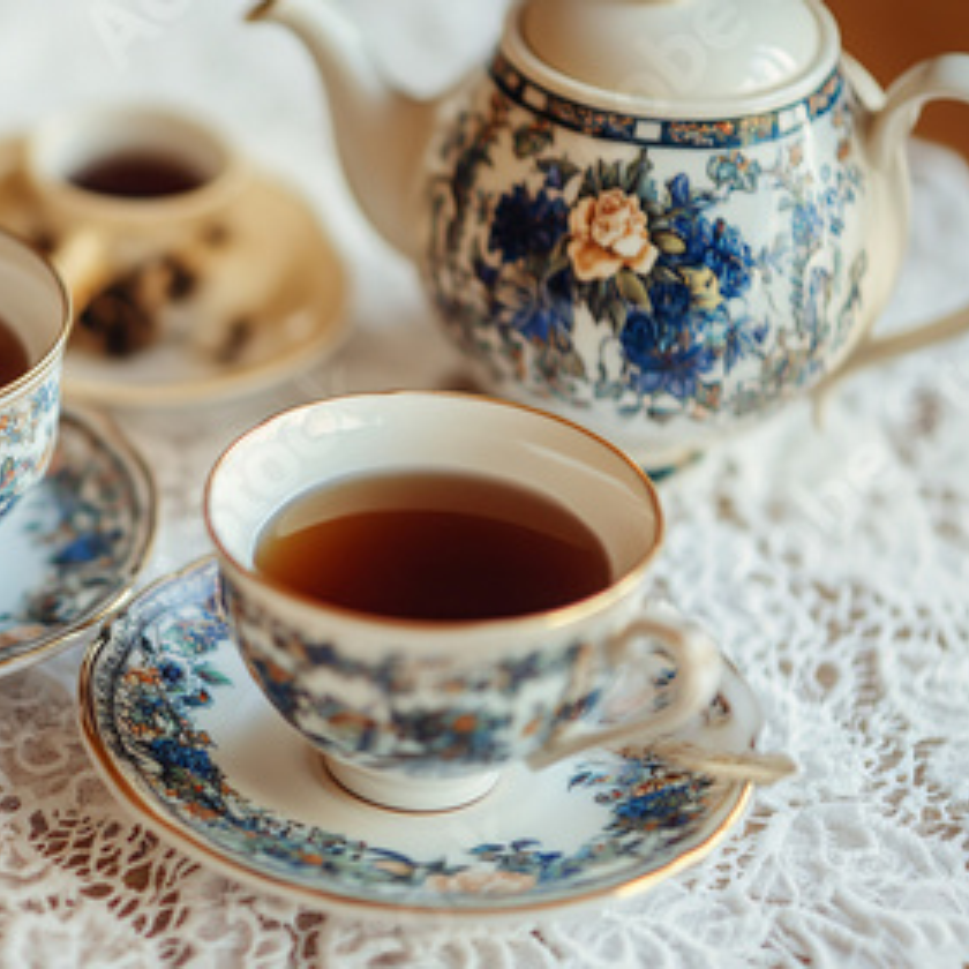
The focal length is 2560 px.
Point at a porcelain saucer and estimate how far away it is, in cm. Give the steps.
Pixel: (351, 842)
Edge pixels: (81, 725), (704, 856)
Span in the image = √((704 − 81)² + (856 − 725)²) = 637 px
Real span ≈ 13.6 cm
Depth = focal length × real span ÷ span in the image = 2560 × 13.6 ÷ 637 = 54.7 cm
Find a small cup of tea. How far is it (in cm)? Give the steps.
Pixel: (448, 593)
Edge pixels: (205, 496), (711, 690)
Span in the image = √((711 − 205)² + (690 − 496)²) = 542 px
Real span ≈ 11.6 cm
Depth = focal length × real span ÷ span in the image = 2560 × 11.6 ÷ 542 = 54.8 cm
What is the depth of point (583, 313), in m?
0.624
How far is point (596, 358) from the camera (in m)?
0.629
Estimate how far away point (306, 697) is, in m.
0.526
